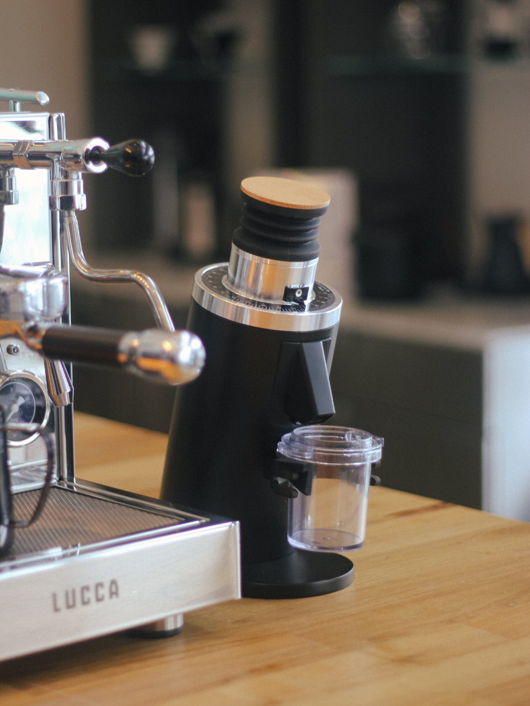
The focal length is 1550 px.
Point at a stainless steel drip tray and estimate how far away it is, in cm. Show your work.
Location: (87, 522)
Edge pixels: (15, 531), (205, 517)
Apparent span = √((205 − 15)² + (531 − 517)²) = 191 px
Physical span ≈ 12.8 cm
Distance from the camera = focal length × physical span ÷ apparent span = 1550 × 12.8 ÷ 191 = 103.9 cm
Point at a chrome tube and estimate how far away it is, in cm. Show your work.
Location: (114, 274)
Edge pixels: (63, 226), (174, 326)
Apparent span = √((174 − 63)² + (326 − 226)²) = 149 px
Physical span ≈ 9.9 cm
Distance from the camera = focal length × physical span ÷ apparent span = 1550 × 9.9 ÷ 149 = 103.0 cm
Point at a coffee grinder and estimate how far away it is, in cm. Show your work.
Location: (261, 386)
Edge pixels: (249, 594), (269, 176)
Apparent span = √((269 − 249)² + (594 − 176)²) = 418 px
Physical span ≈ 29.7 cm
Distance from the camera = focal length × physical span ÷ apparent span = 1550 × 29.7 ÷ 418 = 110.1 cm
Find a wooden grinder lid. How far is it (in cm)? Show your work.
Location: (284, 193)
Edge pixels: (241, 184), (329, 201)
Apparent span = √((329 − 241)² + (201 − 184)²) = 90 px
Physical span ≈ 6.3 cm
Distance from the camera = focal length × physical span ÷ apparent span = 1550 × 6.3 ÷ 90 = 108.5 cm
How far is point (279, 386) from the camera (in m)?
1.094
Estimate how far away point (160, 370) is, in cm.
89.3
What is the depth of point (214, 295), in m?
1.095
